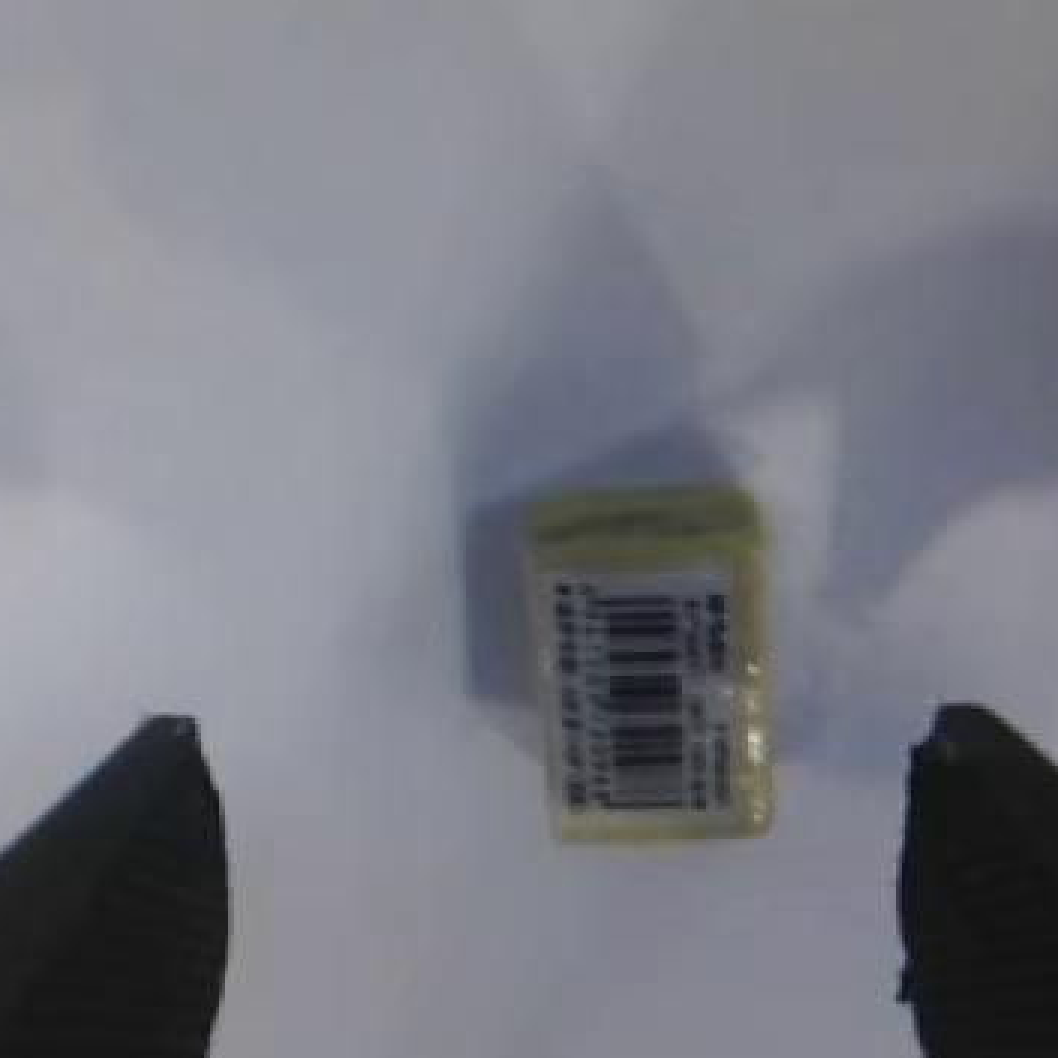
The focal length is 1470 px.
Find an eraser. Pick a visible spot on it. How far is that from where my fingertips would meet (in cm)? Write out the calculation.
Where the fingertips would meet: pixel (553, 755), depth ~ 12.1 cm
Eraser: pixel (647, 659), depth ~ 13.6 cm
Forward = object depth - fingertip depth = 13.6 - 12.1 = 1.5 cm
Right of the fingertips ~ 0.9 cm
Down from the fingertips ~ -0.6 cm
Total distance = sqrt(forward**2 + right**2 + down**2) = sqrt(1.5**2 + 0.9**2 + (-0.6)**2) = 1.8 cm
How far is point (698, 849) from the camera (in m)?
0.158
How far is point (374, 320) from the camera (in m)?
0.139
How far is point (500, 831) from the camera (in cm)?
15.7
